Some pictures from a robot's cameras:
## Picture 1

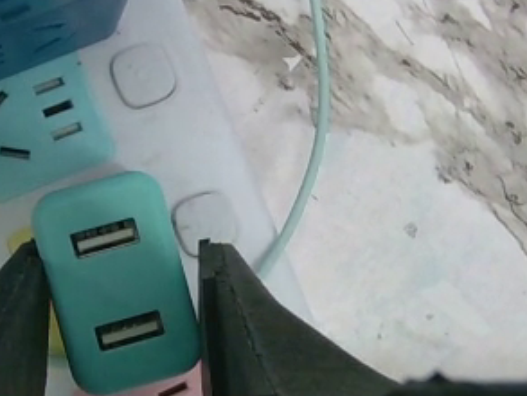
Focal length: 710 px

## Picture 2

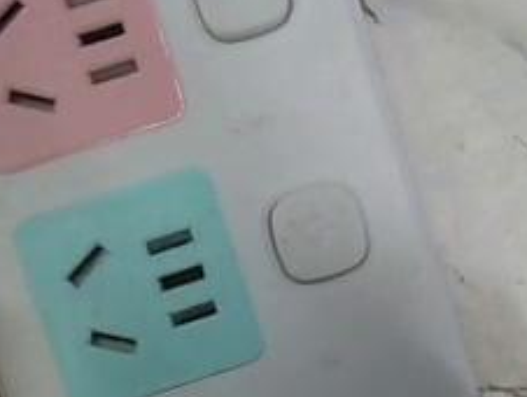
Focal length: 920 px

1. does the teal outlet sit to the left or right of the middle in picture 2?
Left
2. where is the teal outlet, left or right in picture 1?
Left
